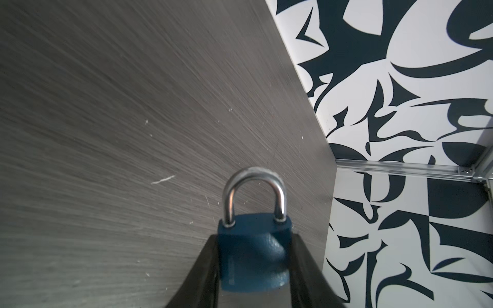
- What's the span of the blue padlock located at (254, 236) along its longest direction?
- 59 millimetres
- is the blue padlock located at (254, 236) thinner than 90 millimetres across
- yes
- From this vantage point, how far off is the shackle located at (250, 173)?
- 84 millimetres
